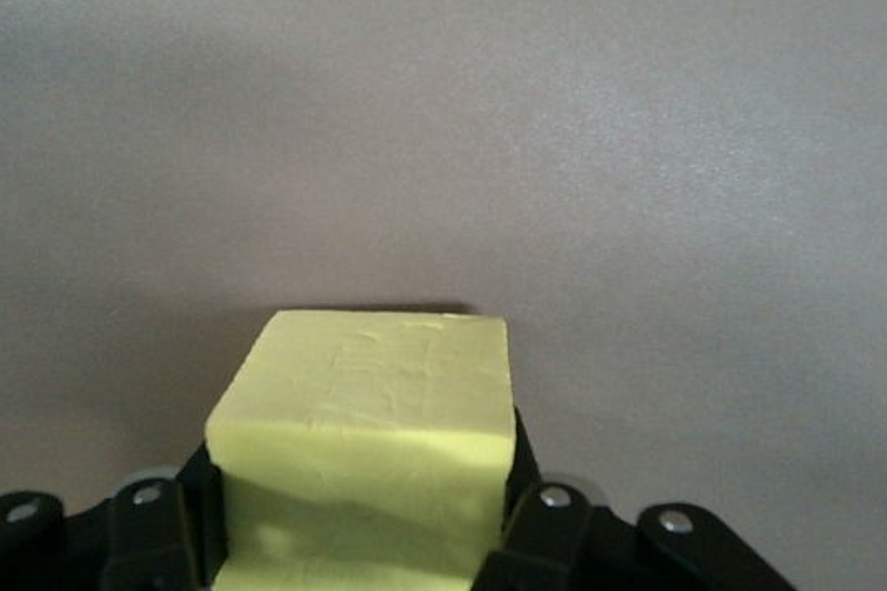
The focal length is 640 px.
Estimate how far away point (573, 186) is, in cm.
18.1
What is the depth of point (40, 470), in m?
0.18
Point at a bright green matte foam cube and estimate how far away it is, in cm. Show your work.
Position in the image: (363, 426)
Endpoints: (212, 457), (512, 457)
Span in the image = 512 - 212 = 300 px
Physical span ~ 5.8 cm
Distance = focal length * physical span / span in the image = 640 * 5.8 / 300 = 12.4 cm
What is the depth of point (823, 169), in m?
0.19
